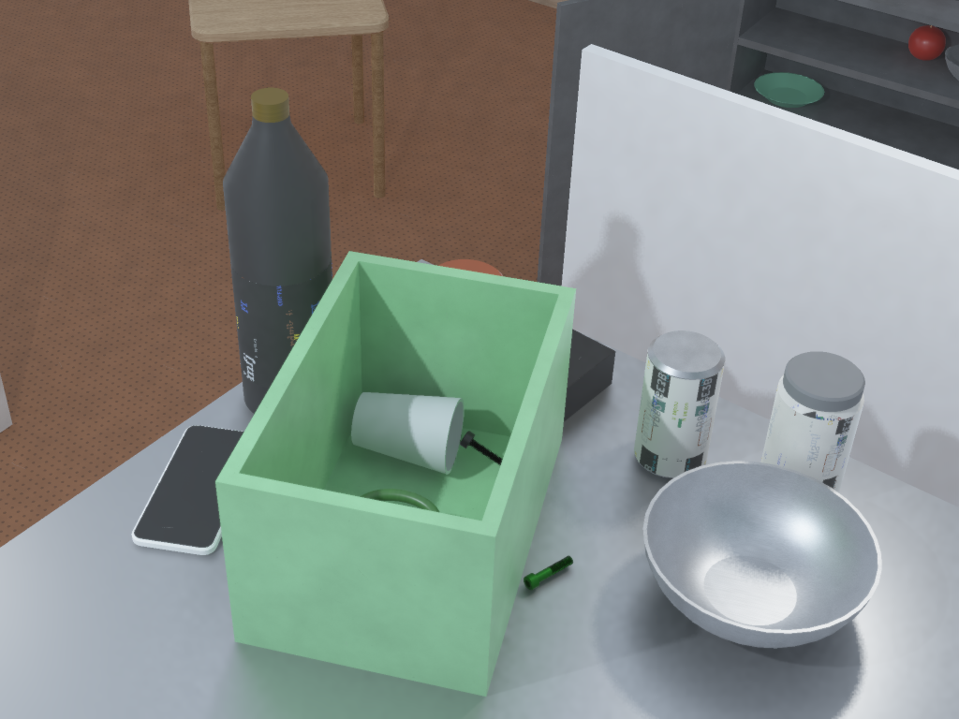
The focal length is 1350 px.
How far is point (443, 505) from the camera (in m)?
1.16
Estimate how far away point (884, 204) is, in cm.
144.3
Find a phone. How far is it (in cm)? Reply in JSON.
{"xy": [188, 494], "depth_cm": 115.3}
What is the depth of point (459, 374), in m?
1.20
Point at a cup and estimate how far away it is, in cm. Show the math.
Pixel: (410, 428)
Opposite edges: (400, 459), (413, 395)
Size in the image = √((413 - 400)² + (459 - 395)²) = 65 px
True size ≈ 5.6 cm
Depth = focal length · true size / size in the image = 1350 · 5.6 / 65 = 116.3 cm
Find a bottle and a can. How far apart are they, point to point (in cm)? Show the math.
Bottle: at (274, 240), depth ≈ 111.8 cm
Can: at (678, 403), depth ≈ 114.2 cm
Difference across the image ≈ 36.5 cm
Depth difference = 114.2 - 111.8 = 2.4 cm
Straight-line distance = √(difference across the image² + depth difference²) = √(36.5² + 2.4²) = 36.6 cm
